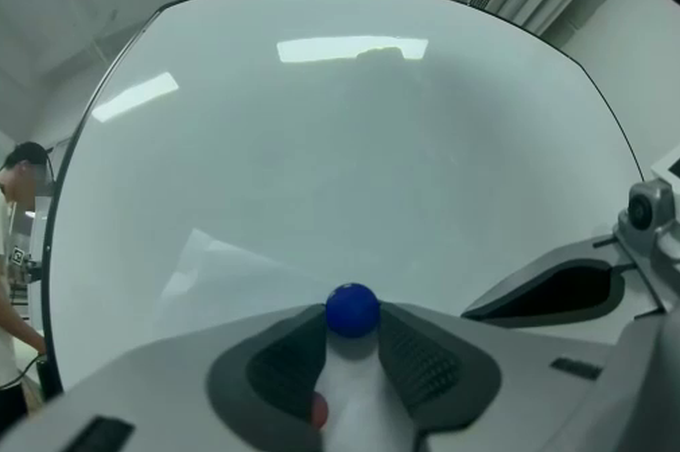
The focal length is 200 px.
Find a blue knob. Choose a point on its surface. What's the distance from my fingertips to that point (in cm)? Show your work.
Where the fingertips would meet: at (363, 301), depth ≈ 11.0 cm
Blue knob: at (352, 311), depth ≈ 9.9 cm
Ahead = object depth - fingertip depth = 9.9 - 11.0 = -1.1 cm
Right of the fingertips ≈ -0.7 cm
Down from the fingertips ≈ 0.0 cm
Total distance = √(ahead² + right² + down²) = √((-1.1)² + (-0.7)² + 0.0²) = 1.3 cm
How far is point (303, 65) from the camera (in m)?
0.157
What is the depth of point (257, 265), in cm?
10.6
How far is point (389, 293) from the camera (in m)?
0.108
